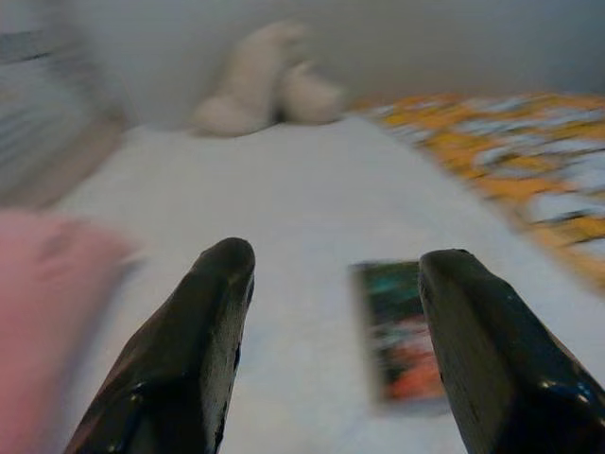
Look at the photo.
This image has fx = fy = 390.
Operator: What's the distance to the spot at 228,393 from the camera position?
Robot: Estimated at 81 mm.
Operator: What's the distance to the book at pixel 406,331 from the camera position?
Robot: Estimated at 397 mm.
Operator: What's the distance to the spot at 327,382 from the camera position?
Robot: Estimated at 356 mm.
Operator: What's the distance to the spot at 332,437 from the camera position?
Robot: Estimated at 313 mm.
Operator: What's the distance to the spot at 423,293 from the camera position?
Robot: Estimated at 105 mm.
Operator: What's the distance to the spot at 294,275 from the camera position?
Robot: Estimated at 507 mm.
